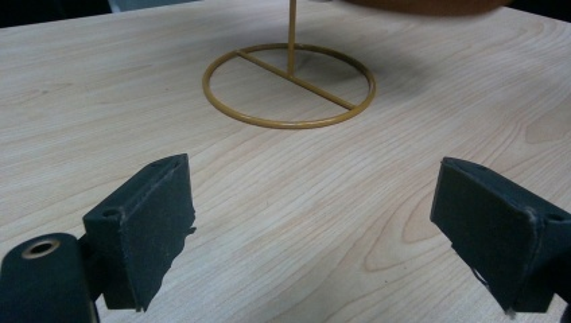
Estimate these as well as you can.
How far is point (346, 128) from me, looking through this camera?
225 mm

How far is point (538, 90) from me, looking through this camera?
279 mm

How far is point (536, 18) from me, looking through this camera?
456 mm

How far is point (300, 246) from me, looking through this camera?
148 mm

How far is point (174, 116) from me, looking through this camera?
232 mm

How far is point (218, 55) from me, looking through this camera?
318 mm

